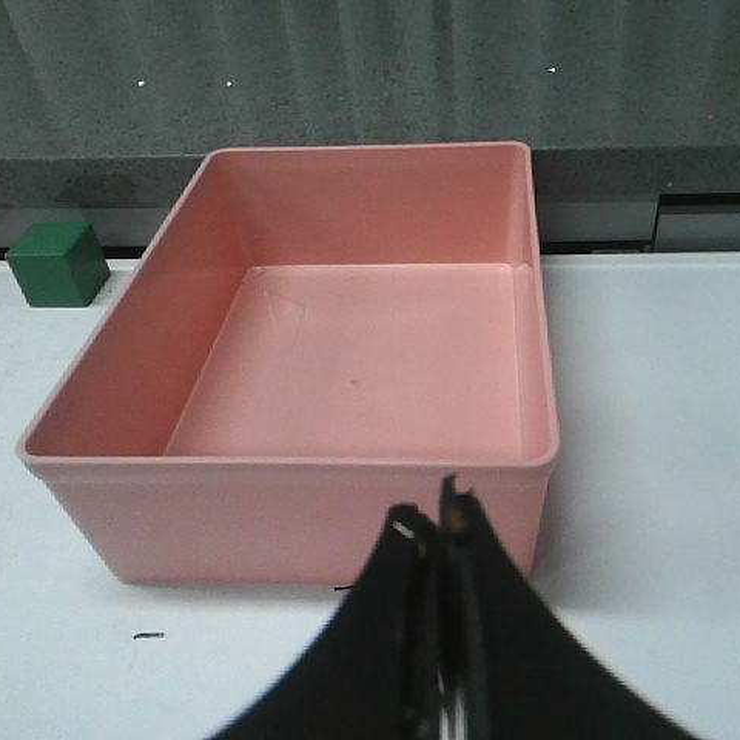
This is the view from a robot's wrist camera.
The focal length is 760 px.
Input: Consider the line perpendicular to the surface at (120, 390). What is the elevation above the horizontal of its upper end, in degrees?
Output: 4°
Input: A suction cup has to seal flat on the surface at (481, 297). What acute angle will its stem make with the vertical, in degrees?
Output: 0°
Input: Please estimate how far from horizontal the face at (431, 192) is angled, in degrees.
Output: 89°
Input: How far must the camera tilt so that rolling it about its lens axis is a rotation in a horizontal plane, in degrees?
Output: 50°
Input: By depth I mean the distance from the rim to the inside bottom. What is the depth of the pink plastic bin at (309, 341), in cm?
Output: 10 centimetres
